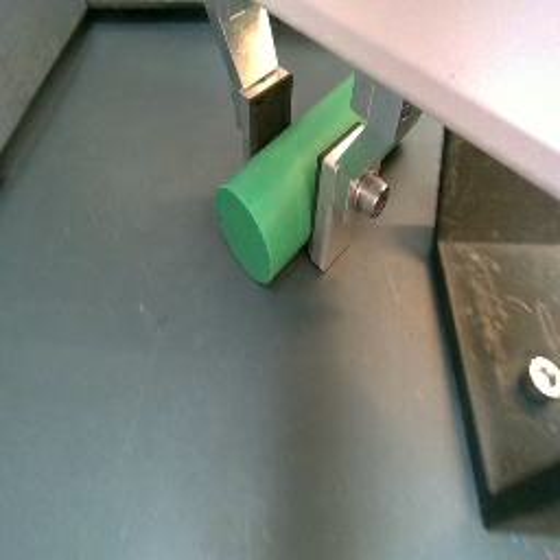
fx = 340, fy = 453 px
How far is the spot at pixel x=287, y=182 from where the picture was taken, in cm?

about 13 centimeters

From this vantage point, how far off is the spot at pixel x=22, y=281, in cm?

about 14 centimeters

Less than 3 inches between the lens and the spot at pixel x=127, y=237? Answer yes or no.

no

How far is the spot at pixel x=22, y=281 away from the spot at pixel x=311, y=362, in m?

about 0.12 meters

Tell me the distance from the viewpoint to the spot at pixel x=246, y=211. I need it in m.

about 0.13 meters

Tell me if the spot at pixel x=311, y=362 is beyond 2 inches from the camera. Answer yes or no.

yes

